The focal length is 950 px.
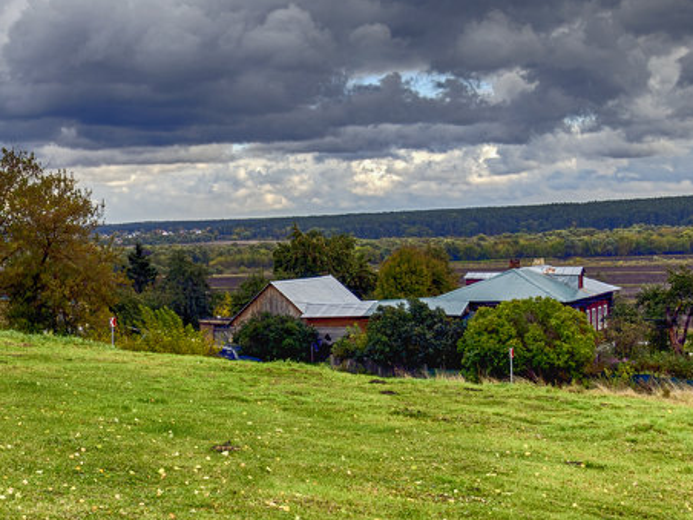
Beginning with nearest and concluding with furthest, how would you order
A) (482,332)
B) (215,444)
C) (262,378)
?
1. (215,444)
2. (262,378)
3. (482,332)

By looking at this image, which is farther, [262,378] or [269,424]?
[262,378]

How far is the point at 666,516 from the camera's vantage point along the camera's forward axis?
13229mm

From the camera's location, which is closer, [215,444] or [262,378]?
[215,444]

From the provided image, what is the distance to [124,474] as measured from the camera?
1284 centimetres

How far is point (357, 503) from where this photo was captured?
488 inches

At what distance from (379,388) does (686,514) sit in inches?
487

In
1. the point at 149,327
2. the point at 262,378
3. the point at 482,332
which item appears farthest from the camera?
the point at 482,332

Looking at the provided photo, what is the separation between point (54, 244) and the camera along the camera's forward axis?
162 feet

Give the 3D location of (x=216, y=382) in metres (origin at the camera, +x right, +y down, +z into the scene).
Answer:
(-3.31, 3.08, 23.44)

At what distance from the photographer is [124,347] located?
3620cm

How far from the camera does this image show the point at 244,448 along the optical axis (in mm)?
15273

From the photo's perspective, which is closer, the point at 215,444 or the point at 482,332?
the point at 215,444

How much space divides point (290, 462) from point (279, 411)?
4997mm

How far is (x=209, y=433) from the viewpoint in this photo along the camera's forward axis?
53.3ft

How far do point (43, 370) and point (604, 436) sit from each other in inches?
510

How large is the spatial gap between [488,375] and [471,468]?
5348 centimetres

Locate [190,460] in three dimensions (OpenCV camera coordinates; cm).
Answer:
(-238, 304, 1404)

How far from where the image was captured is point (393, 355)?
7870 centimetres

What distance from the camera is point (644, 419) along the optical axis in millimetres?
22246

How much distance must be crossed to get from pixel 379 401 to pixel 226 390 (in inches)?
141

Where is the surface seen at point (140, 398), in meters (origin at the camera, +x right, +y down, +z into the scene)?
(-4.36, 2.90, 19.38)

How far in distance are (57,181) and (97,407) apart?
116ft
